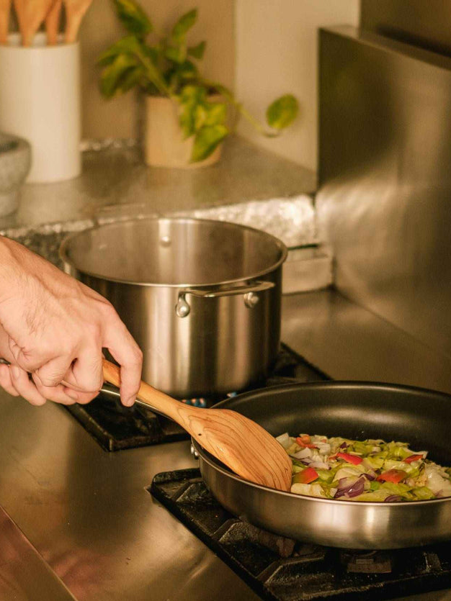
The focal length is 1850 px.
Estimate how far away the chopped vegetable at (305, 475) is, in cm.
176.9
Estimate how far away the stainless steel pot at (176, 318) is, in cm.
192.9
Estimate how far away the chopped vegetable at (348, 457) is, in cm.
178.8
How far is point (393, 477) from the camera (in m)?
1.762
